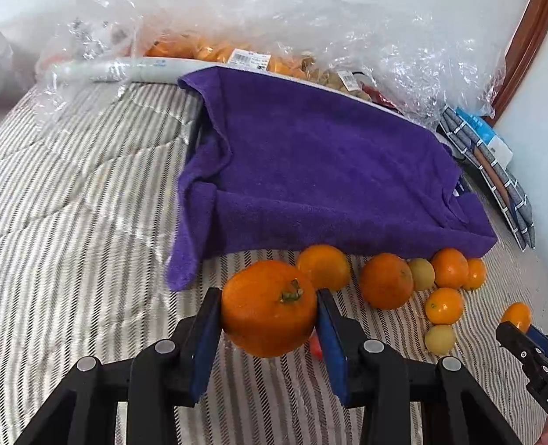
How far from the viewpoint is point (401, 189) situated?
271 mm

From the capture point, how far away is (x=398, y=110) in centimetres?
36.6

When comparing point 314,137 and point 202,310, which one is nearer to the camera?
point 202,310

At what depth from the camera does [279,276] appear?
10.6 centimetres

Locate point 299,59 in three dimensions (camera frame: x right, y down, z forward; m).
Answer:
(0.041, -0.251, 0.361)

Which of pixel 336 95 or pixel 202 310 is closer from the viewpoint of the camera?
pixel 202 310

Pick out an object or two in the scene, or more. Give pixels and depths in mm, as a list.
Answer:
- stemmed orange [268, 308]: 96 mm

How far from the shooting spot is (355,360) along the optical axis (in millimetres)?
68

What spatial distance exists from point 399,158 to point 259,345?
30.2cm

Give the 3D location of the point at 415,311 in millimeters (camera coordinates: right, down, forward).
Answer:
(114, 71, 187)

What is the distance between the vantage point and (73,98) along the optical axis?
0.229 m

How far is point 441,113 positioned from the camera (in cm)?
38.7

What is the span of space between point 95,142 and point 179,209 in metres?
0.149

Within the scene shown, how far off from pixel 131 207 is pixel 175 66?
20.0 centimetres

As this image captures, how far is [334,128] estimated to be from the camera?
305mm

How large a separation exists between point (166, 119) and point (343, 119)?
0.695 feet

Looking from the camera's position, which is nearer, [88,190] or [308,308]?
[308,308]

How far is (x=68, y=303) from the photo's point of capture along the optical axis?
121 mm
